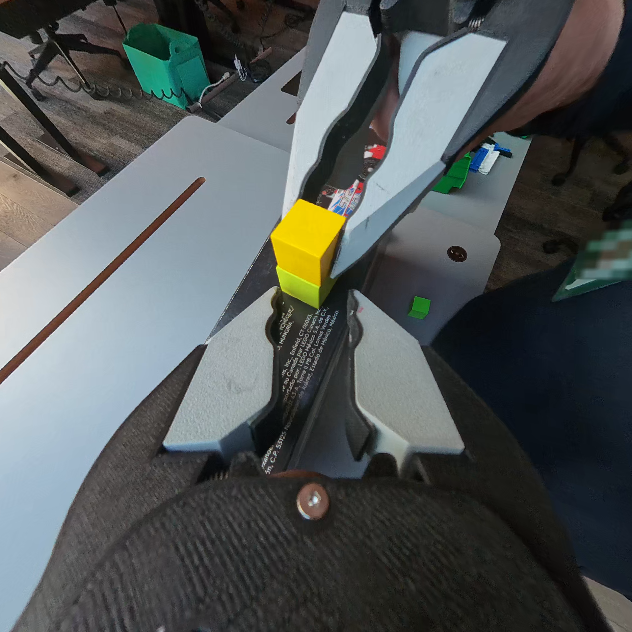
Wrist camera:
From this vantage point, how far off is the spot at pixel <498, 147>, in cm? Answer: 67.7 cm.
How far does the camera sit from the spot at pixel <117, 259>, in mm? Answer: 483 mm.
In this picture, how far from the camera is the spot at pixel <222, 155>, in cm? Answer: 58.6 cm.
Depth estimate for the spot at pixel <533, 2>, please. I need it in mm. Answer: 87 mm.
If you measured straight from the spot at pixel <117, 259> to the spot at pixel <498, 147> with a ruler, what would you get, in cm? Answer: 91.1 cm.
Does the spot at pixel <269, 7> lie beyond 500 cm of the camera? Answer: No.
